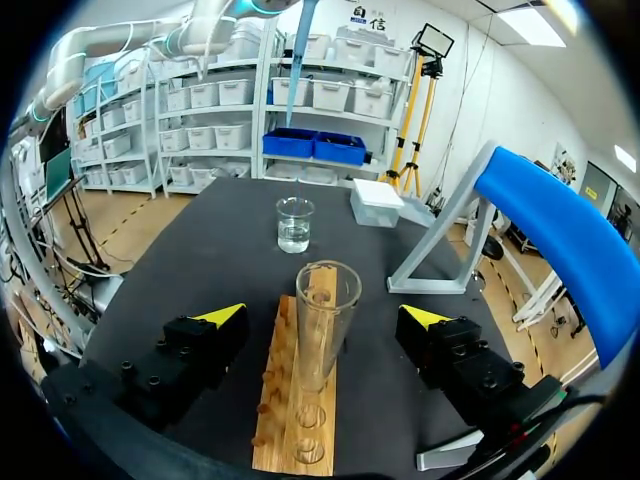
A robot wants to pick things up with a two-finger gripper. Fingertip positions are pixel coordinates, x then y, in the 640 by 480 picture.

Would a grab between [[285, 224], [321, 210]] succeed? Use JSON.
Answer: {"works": false, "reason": "finger_hits_object"}

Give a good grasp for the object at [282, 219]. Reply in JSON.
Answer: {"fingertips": [[270, 220], [318, 223]]}

